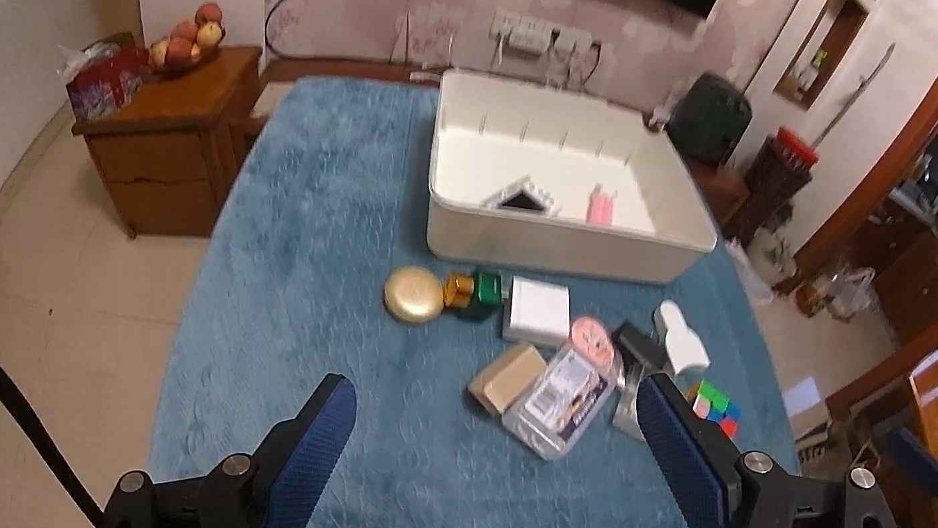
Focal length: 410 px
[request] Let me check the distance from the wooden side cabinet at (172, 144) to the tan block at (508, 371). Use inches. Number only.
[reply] 37.6
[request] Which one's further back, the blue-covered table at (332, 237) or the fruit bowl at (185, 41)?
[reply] fruit bowl
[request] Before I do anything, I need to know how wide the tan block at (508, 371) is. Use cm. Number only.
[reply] 3.5
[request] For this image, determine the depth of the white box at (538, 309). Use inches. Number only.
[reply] 13.9
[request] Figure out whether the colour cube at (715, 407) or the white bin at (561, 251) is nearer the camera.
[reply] colour cube
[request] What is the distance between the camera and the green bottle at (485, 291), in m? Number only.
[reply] 0.343
